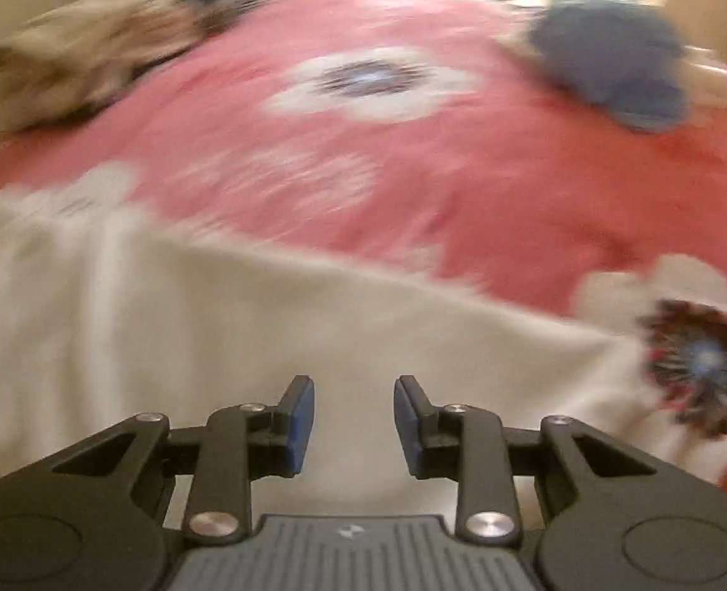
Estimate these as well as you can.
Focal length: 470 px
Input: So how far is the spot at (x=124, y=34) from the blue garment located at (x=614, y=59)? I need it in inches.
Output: 25.3
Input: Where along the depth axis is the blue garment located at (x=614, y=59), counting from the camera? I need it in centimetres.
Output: 47.0
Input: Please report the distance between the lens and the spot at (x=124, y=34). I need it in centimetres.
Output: 50.7
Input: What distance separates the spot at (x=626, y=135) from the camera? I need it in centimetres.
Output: 45.0
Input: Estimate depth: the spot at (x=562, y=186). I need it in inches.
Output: 15.3
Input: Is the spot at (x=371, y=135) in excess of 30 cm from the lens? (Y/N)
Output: Y
